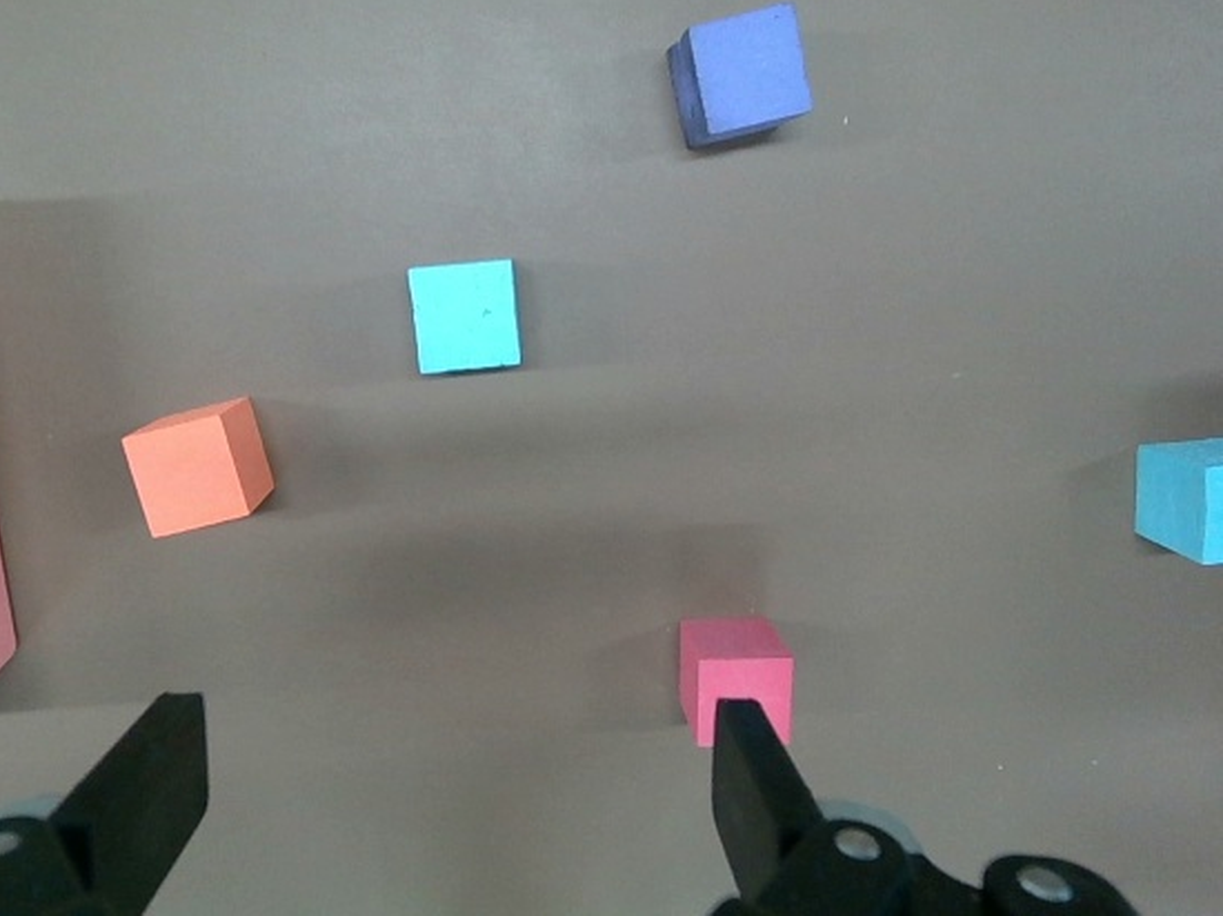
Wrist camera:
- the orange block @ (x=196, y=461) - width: 8cm.
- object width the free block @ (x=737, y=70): 7cm.
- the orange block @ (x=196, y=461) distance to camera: 50cm.
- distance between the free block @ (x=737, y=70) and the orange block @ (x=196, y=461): 37cm.
